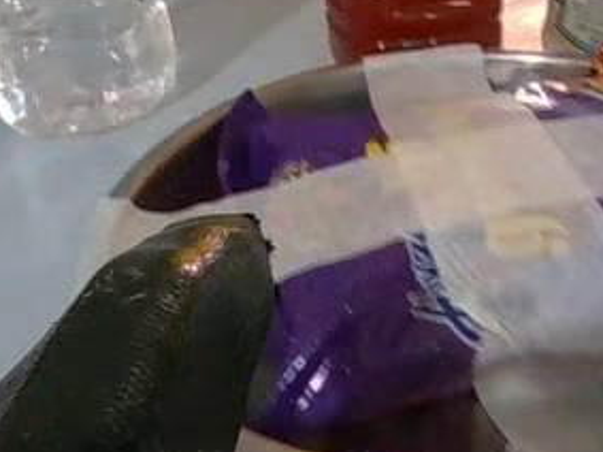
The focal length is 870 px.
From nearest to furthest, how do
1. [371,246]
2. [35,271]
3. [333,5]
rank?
[371,246] → [35,271] → [333,5]

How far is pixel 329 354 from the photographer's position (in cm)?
16.3

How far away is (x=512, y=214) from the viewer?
6.85 inches

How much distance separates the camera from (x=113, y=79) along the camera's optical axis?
0.321 m

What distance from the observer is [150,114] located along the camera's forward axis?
0.336 metres

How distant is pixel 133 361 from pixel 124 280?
0.53 inches

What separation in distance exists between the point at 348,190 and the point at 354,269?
0.027 m

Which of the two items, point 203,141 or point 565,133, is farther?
point 203,141

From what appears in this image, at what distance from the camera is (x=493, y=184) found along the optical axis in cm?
18.4

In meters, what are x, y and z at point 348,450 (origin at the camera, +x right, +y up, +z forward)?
(0.009, -0.040, 0.156)

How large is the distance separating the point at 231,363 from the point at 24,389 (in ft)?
0.085

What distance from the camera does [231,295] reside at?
0.093 metres

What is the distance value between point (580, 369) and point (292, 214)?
71 millimetres

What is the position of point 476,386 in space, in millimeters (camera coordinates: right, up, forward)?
(33, -30, 161)

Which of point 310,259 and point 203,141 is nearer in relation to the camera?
point 310,259

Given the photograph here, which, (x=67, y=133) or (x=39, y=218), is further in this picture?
(x=67, y=133)

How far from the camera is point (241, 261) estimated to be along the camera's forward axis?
9.7 centimetres

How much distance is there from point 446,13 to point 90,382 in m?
0.236

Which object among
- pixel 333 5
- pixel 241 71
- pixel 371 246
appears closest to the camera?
pixel 371 246

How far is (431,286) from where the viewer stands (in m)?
0.165

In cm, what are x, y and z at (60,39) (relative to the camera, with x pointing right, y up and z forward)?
(-7.8, 6.2, 30.6)

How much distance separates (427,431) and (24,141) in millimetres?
219

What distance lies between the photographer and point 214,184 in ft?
0.721
